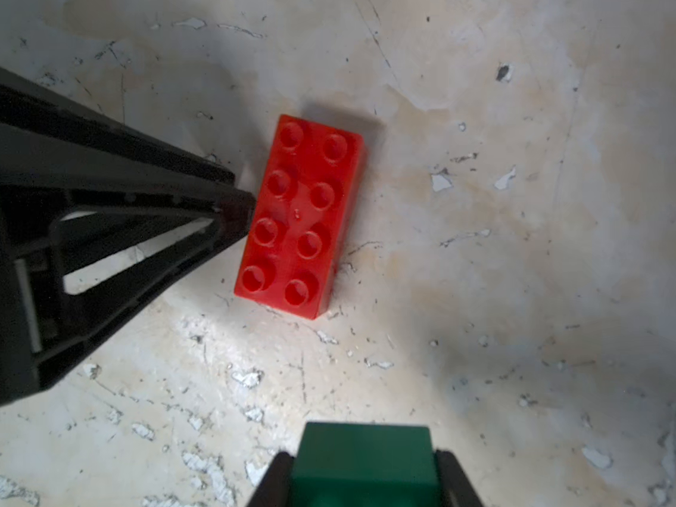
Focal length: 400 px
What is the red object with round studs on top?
A toy building brick
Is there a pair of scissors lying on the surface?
No
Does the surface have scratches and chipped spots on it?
Yes, the surface is scratched and chipped in many places.
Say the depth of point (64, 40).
17.8 centimetres
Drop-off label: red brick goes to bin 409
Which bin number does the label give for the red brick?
The label says the red brick goes to bin 409.
